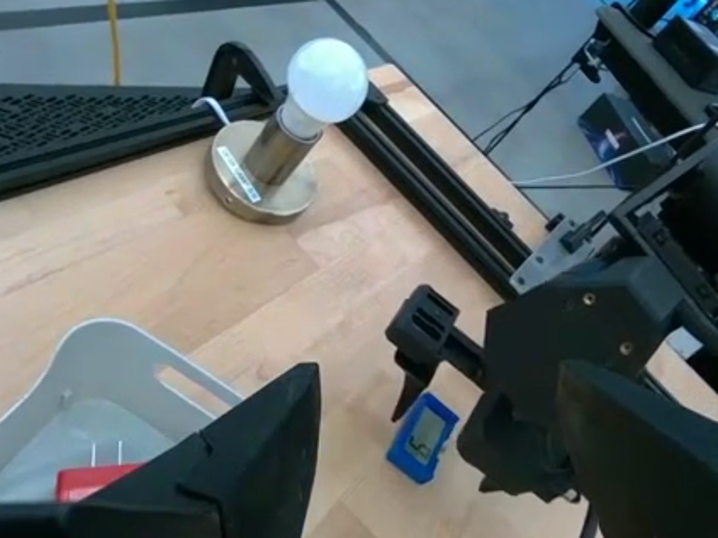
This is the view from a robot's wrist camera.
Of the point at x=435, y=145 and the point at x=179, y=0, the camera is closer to the point at x=435, y=145.
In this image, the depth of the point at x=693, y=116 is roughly 78.2 centimeters.
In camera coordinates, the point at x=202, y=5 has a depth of 213.8 centimeters.
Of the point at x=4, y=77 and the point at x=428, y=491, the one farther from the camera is the point at x=4, y=77.
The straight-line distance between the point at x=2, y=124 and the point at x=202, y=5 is 163.2 centimeters.
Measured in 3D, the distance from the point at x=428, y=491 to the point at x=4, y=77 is 160.5 centimeters.
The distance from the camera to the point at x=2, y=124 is 73.0 centimeters.
